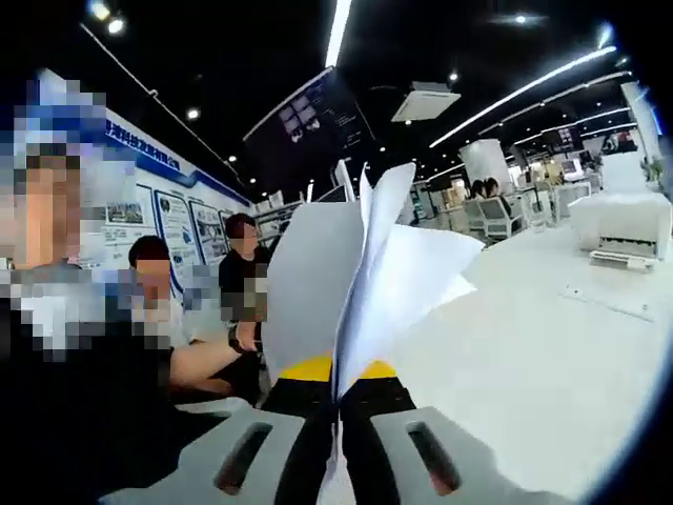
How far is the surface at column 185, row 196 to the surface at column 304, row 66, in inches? approximately 82in
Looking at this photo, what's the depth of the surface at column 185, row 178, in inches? approximately 87in
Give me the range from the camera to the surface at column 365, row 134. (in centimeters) approximately 70cm
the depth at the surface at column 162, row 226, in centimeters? approximately 159cm
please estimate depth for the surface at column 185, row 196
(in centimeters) approximately 216cm
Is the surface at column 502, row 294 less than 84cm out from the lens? yes
